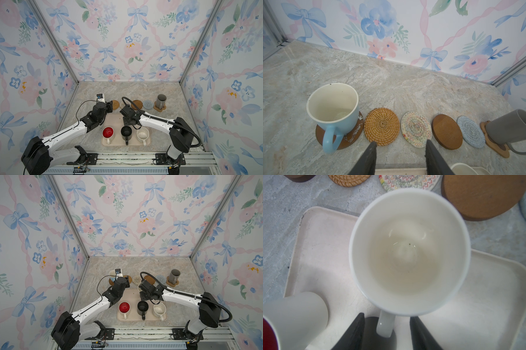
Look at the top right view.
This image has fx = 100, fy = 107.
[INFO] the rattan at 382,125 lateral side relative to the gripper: left
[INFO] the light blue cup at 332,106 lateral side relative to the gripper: left
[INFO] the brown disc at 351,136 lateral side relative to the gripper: left
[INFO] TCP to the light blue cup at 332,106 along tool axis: 13 centimeters
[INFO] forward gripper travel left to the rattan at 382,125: 15 centimeters
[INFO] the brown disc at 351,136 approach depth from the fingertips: 11 centimeters
